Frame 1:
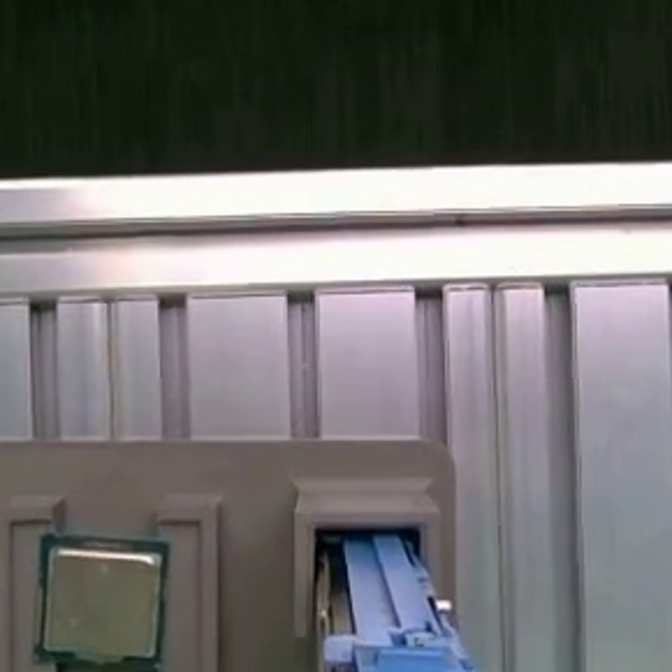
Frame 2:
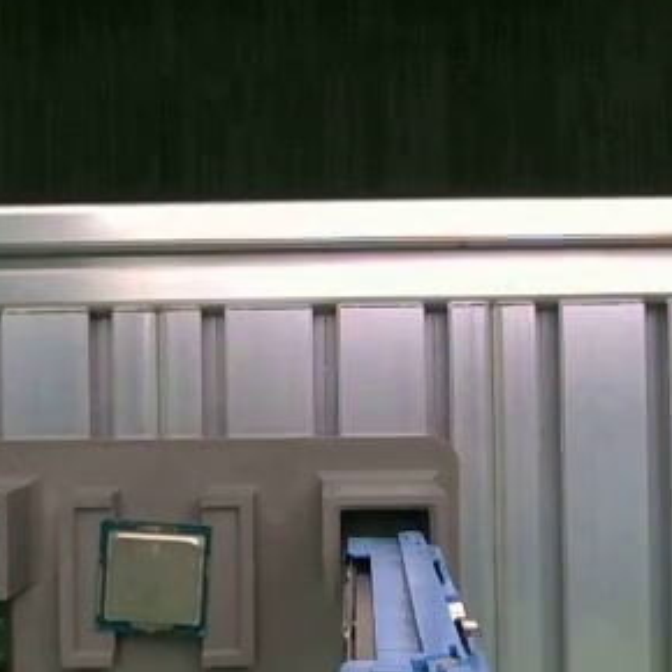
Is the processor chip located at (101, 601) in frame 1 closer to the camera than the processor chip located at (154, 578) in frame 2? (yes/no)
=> yes
